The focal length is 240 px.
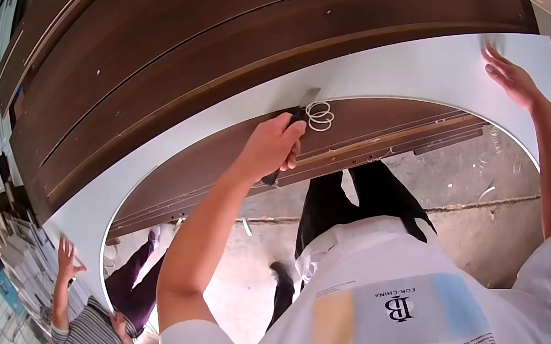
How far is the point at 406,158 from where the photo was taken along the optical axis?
4.409 ft

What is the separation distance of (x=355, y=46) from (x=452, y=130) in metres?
0.343

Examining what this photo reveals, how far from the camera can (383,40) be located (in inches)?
14.10

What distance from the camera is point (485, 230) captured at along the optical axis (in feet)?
4.707

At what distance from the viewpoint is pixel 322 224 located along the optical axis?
61.4 cm

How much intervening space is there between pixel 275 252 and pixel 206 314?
1.354 metres

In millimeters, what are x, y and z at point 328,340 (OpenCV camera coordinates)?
(50, 170, 191)

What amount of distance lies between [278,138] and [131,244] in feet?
6.219

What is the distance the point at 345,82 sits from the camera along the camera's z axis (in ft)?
1.289

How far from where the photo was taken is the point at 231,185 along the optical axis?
365 mm

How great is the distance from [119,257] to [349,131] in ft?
7.791

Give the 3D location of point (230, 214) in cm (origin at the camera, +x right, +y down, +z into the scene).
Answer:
(-7.2, 6.7, 37.3)

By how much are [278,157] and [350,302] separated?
24.0 cm

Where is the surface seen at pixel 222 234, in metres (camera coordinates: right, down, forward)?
(-0.087, 0.100, 0.368)

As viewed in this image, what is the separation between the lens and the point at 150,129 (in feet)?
1.540

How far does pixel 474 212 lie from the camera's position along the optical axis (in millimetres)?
1422

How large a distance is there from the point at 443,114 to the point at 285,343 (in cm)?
53.4

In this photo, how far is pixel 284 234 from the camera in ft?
5.033
